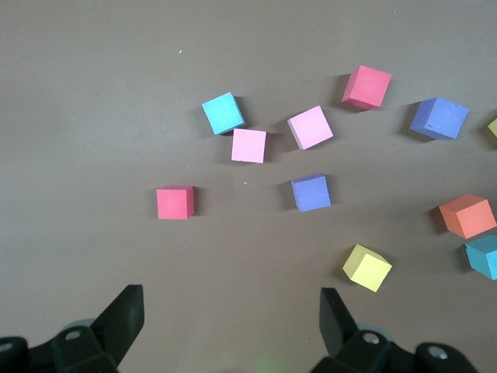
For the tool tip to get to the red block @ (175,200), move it 138mm to the left, 5mm up and 424mm forward.
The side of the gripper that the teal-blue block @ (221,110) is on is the left.
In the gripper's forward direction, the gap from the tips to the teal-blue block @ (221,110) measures 411mm.
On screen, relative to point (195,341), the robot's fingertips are higher.
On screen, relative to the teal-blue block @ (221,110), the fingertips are lower.
